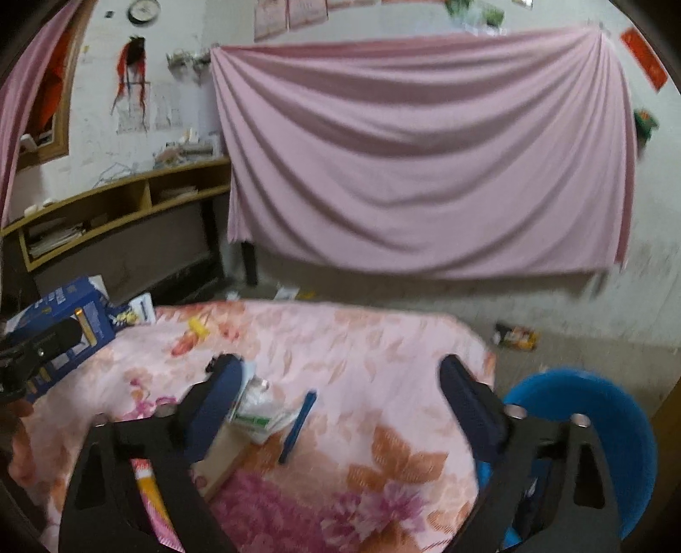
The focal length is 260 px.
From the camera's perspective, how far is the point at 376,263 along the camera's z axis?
1006 mm

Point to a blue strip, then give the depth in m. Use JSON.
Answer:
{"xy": [297, 425], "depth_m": 0.176}

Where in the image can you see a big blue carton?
(103, 324)

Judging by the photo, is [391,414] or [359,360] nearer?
[391,414]

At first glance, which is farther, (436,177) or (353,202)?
(353,202)

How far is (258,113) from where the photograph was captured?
91.0 centimetres

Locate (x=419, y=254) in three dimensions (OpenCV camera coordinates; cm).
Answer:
(30.5, -10.7, 93.8)

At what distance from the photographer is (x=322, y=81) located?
799 millimetres

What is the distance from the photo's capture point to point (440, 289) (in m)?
1.069

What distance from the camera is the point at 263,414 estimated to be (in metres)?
0.179

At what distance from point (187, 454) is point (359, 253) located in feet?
3.236

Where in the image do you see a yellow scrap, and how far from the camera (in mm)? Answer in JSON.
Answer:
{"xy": [198, 327], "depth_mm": 275}

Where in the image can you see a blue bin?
(626, 448)

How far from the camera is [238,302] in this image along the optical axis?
338mm

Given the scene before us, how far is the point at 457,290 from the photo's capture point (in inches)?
41.00

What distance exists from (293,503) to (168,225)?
1.409 meters

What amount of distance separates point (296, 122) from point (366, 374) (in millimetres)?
1028

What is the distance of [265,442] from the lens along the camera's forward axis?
159mm

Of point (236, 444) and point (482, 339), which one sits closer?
point (236, 444)

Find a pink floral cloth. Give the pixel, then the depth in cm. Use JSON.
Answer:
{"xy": [341, 340], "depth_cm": 26.7}

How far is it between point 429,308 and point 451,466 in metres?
1.054

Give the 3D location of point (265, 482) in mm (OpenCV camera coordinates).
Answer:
(-46, 127, 126)
